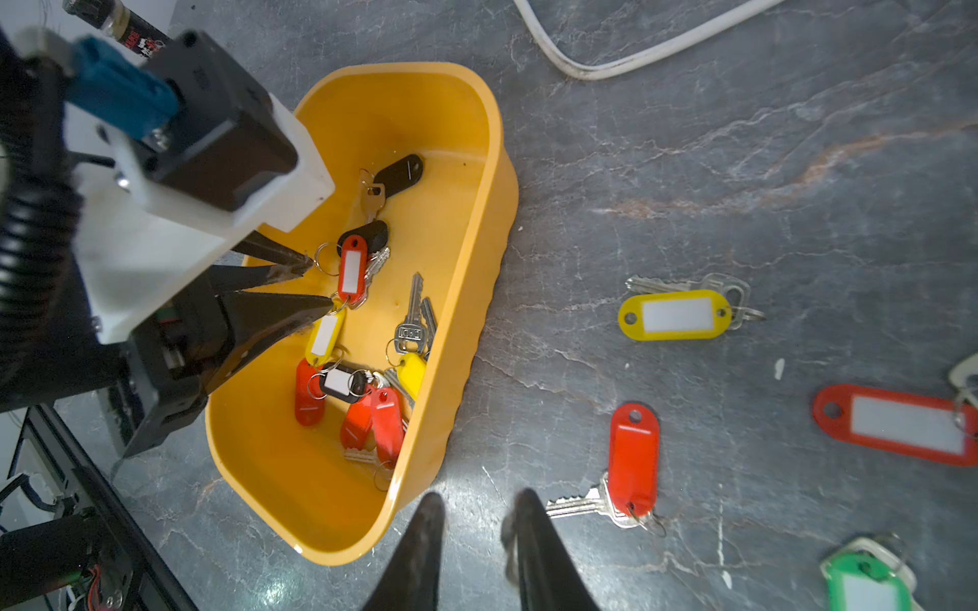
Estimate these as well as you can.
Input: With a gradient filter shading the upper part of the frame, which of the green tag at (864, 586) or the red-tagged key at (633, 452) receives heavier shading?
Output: The red-tagged key
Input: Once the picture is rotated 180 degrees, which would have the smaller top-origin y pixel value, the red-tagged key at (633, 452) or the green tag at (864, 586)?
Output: The green tag
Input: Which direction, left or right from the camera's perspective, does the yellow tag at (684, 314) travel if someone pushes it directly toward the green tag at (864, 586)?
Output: Right
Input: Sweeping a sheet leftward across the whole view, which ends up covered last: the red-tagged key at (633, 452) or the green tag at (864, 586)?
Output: The red-tagged key
